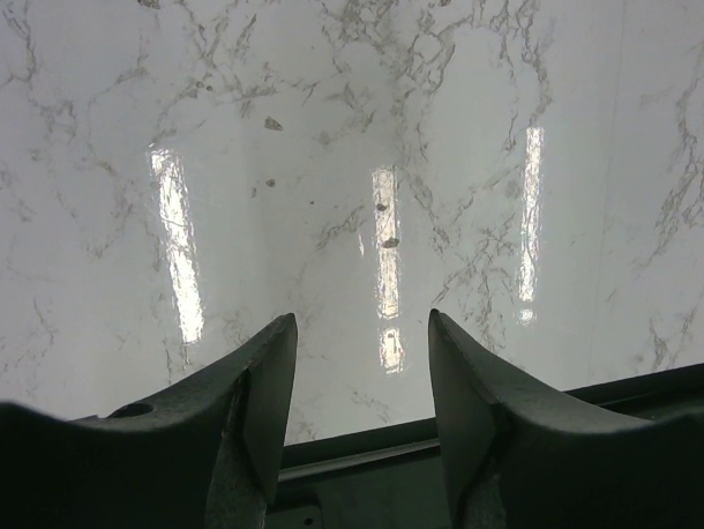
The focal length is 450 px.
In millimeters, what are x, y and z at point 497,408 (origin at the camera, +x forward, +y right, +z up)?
(75, 25, -24)

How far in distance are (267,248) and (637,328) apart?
1.010 ft

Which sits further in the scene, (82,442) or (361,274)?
(361,274)

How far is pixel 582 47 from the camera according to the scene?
0.294 meters

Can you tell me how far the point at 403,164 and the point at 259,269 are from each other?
11.2 cm

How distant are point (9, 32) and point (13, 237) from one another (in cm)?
10.3

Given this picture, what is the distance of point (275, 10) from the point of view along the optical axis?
250 mm

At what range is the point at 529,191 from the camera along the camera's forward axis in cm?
31.1

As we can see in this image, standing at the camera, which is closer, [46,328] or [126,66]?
[126,66]

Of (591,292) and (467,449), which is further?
(591,292)

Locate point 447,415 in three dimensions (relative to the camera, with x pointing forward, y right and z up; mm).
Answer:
(116, 25, -39)

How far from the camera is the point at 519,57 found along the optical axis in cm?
28.6

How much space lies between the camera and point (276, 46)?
254 millimetres

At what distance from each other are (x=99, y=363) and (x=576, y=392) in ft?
1.162

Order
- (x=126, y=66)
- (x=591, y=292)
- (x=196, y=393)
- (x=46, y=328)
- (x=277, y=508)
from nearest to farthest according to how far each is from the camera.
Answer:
1. (x=196, y=393)
2. (x=126, y=66)
3. (x=46, y=328)
4. (x=277, y=508)
5. (x=591, y=292)

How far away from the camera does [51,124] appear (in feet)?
0.787

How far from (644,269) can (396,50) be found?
0.259 meters

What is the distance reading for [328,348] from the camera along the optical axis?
30.7 cm

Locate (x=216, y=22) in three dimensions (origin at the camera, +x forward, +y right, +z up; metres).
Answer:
(0.245, -0.073, 0.130)

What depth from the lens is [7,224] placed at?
0.247 meters

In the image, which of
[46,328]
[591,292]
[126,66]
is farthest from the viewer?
[591,292]

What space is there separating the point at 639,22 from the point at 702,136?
0.103m

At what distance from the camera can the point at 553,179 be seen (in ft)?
1.028
